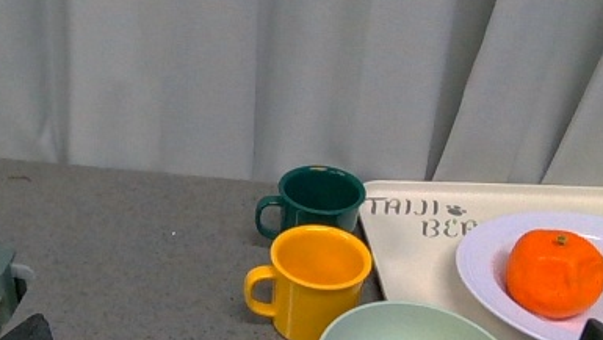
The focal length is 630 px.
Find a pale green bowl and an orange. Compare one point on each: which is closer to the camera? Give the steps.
Pale green bowl: at (428, 339), depth: about 44.5 cm
Orange: at (556, 270), depth: about 49.8 cm
Comparison: 44.5 < 49.8
Answer: pale green bowl
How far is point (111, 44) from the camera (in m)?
0.62
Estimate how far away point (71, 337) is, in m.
0.48
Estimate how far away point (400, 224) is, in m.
0.64
